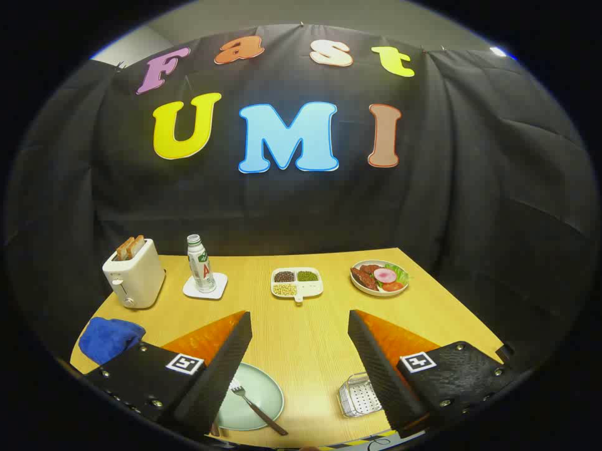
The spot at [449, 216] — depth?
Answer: 745 mm from the camera.
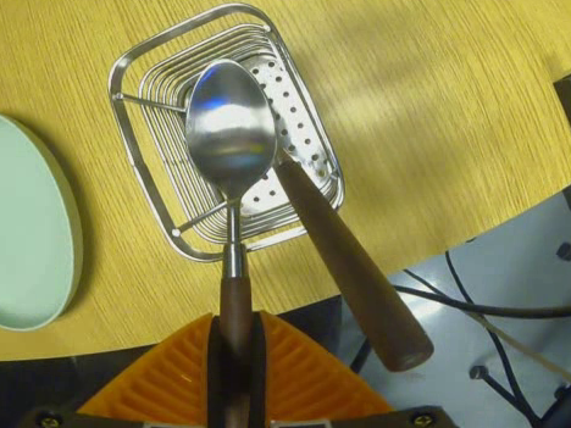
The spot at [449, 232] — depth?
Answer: 237 mm from the camera.
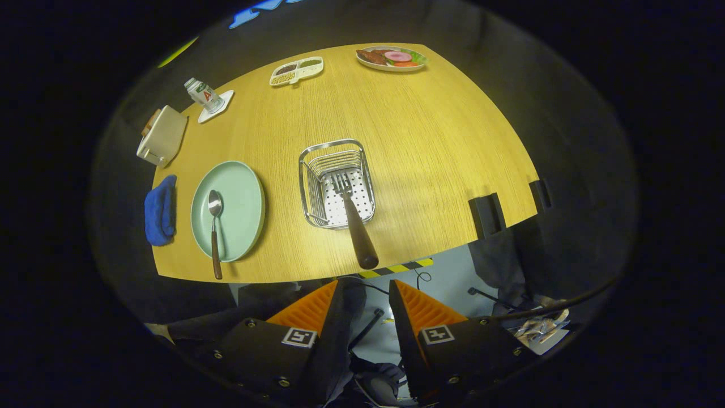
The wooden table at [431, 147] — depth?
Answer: 306 mm from the camera.
